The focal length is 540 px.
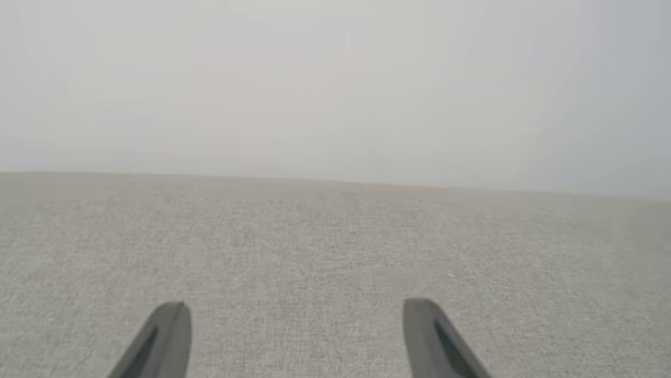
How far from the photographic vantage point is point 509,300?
316mm

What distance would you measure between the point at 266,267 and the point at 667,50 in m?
0.576

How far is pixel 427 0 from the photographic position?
59.3 cm

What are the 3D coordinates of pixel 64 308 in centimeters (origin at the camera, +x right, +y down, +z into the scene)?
(-15.1, 6.6, 28.4)

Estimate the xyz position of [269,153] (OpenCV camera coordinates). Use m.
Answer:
(-0.079, -0.043, 0.645)

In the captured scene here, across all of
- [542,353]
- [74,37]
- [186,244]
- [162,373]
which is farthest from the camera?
[74,37]

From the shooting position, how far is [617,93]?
664 millimetres

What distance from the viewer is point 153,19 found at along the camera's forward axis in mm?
567

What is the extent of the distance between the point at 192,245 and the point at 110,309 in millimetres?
77

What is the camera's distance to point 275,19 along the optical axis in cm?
58.3

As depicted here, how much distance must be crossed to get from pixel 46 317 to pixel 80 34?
15.36 inches

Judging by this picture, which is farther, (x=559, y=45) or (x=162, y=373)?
(x=559, y=45)

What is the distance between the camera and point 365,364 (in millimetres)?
261

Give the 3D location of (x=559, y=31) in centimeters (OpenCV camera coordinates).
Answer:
(25.3, -17.8, 62.5)

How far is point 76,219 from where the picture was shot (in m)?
0.381

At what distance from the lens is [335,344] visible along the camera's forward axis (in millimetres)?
272

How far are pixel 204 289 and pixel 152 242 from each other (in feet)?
0.230

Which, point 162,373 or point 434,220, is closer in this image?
point 162,373

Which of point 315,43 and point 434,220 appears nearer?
point 434,220

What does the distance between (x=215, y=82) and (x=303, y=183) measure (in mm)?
212

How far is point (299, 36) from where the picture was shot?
593 mm

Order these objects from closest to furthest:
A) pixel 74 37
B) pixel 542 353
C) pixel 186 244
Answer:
pixel 542 353 < pixel 186 244 < pixel 74 37

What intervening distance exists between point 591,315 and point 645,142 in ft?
1.566
